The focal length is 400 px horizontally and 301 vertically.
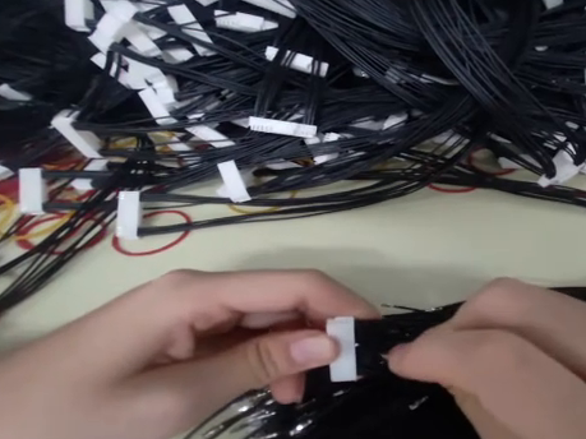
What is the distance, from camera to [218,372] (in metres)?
0.125

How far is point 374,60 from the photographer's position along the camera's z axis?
208mm

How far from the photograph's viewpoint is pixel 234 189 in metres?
0.215

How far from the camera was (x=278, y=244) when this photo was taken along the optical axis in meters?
0.207

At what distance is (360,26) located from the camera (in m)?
0.207

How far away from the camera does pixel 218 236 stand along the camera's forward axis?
0.722 ft

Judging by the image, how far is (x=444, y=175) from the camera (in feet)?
0.695

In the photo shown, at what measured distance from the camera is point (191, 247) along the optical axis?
0.217 m

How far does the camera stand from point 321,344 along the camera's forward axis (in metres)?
0.126
